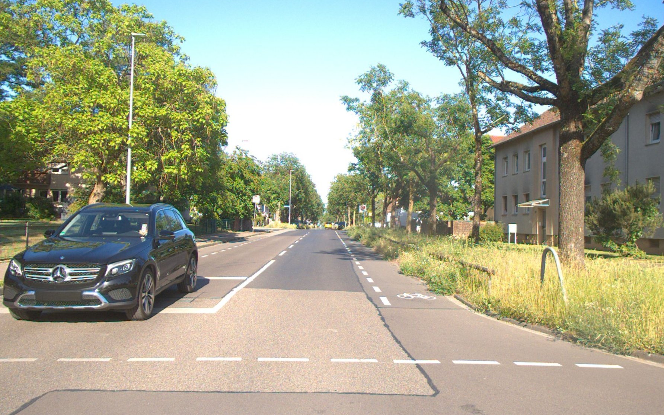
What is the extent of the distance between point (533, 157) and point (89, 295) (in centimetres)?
3528

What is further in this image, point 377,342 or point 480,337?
point 480,337

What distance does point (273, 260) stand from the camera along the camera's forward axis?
1978 cm

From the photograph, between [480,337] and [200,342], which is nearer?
[200,342]

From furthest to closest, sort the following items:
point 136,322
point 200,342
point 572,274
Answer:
1. point 572,274
2. point 136,322
3. point 200,342

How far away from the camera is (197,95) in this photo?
87.7 feet

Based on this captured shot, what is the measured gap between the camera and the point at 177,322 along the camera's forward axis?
822 cm

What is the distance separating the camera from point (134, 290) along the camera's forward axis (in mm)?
8435

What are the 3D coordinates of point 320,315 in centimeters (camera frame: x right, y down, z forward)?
(-16, 152, 886)

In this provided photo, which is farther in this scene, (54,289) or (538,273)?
(538,273)

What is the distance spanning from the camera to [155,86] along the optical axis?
86.2 feet

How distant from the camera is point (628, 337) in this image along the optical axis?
719 centimetres

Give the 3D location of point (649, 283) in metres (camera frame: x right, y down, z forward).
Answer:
(4.21, 0.96, 7.92)

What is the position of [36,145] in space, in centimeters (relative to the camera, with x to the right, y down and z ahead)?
(-1455, -292, 2981)

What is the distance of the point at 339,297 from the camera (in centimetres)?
1096

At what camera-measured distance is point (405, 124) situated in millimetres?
30264

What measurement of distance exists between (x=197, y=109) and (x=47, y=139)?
31.2 feet

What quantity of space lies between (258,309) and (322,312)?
3.27 feet

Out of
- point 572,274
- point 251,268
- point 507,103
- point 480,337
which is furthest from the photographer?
point 507,103

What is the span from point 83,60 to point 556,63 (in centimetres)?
1965

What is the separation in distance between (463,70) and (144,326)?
16631 mm

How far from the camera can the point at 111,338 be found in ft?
23.2

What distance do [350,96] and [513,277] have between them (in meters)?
21.4
